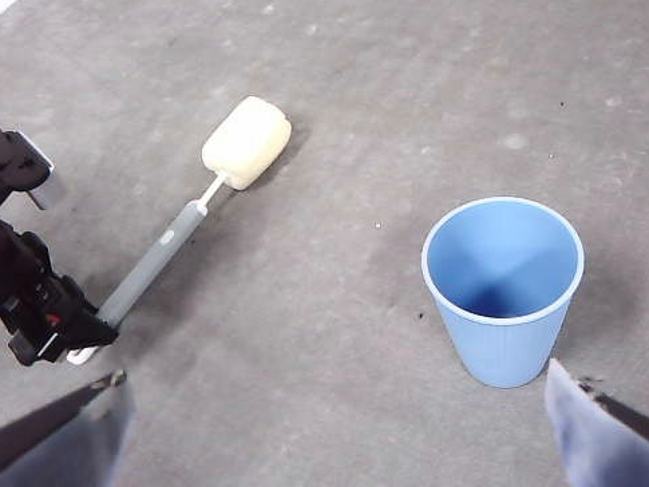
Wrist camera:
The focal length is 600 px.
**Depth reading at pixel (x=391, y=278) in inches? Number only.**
17.9

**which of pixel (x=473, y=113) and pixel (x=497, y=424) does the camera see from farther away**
pixel (x=473, y=113)

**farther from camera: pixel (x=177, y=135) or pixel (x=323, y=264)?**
pixel (x=177, y=135)

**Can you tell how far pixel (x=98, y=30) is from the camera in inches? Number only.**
31.3

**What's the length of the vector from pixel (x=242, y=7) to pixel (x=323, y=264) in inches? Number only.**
16.2

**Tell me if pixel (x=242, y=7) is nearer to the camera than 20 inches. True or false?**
False.

